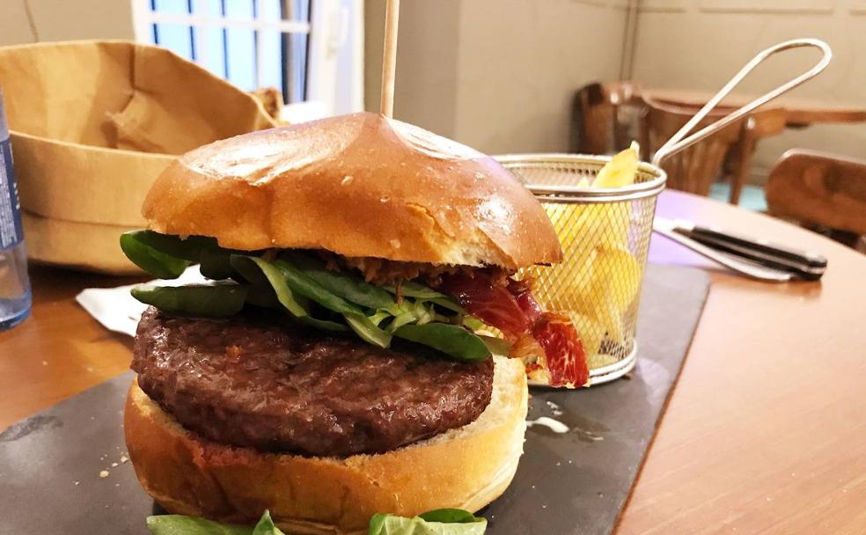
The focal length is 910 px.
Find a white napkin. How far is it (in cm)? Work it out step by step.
Pixel: (124, 303)
Endpoints: (89, 313), (203, 277)
Span in pixels = sqrt((203 - 89)**2 + (313 - 277)**2) = 120 px
Actual span ~ 5.3 cm
Distance from the camera = focal length * actual span / span in pixels = 910 * 5.3 / 120 = 40.2 cm
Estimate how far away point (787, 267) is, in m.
0.490
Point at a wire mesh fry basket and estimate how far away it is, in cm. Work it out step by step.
Pixel: (617, 226)
Endpoints: (559, 311), (796, 39)
Span in pixels = sqrt((796 - 559)**2 + (311 - 39)**2) = 361 px
Actual span ~ 14.5 cm
Distance from the camera = focal length * actual span / span in pixels = 910 * 14.5 / 361 = 36.6 cm
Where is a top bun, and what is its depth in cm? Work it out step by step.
Pixel: (353, 197)
Endpoints: (159, 179), (543, 211)
Span in pixels = sqrt((543 - 159)**2 + (211 - 179)**2) = 385 px
Actual span ~ 11.7 cm
Distance from the camera = focal length * actual span / span in pixels = 910 * 11.7 / 385 = 27.7 cm
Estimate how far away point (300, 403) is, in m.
0.264
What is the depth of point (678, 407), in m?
0.352
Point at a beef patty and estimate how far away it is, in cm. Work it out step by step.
Pixel: (301, 386)
Endpoints: (132, 365), (483, 407)
Span in pixels = sqrt((483 - 132)**2 + (407 - 365)**2) = 354 px
Actual span ~ 10.6 cm
Distance from the camera = focal length * actual span / span in pixels = 910 * 10.6 / 354 = 27.2 cm
